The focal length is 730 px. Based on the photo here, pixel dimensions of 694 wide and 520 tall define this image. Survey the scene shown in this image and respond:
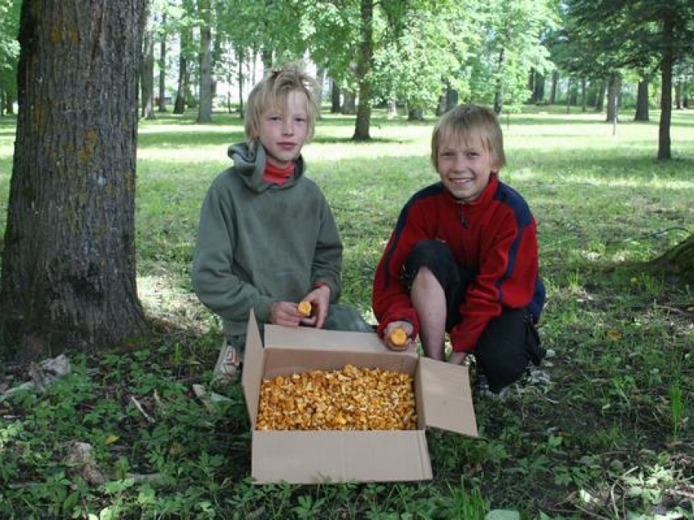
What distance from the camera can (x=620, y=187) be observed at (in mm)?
9698

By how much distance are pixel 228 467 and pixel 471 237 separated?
1.37 meters

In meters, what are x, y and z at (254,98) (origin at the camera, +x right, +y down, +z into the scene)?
(-0.38, -0.67, 3.01)

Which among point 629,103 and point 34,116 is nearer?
point 34,116

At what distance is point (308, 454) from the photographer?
2.20 meters

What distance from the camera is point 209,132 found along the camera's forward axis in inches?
883

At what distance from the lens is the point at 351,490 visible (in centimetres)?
224

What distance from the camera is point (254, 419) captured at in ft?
7.78

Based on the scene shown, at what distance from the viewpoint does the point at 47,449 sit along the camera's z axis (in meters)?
2.45

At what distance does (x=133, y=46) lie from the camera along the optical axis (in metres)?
3.13

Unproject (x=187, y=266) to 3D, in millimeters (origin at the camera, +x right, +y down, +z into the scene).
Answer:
(-1127, 49, 5159)

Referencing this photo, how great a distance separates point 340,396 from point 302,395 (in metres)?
0.14

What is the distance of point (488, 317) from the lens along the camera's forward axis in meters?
2.85

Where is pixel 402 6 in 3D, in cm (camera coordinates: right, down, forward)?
(135, -615, 1763)

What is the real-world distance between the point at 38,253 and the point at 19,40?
36.2 inches

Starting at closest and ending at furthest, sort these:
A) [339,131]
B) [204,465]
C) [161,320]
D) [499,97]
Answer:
[204,465] → [161,320] → [339,131] → [499,97]

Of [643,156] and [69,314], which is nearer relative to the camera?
[69,314]

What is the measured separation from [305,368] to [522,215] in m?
1.07

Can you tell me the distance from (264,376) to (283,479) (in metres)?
0.65

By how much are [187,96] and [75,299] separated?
47.7 metres

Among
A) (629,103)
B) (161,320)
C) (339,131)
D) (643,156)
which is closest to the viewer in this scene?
(161,320)

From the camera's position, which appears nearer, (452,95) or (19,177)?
(19,177)

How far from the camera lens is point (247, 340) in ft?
8.25
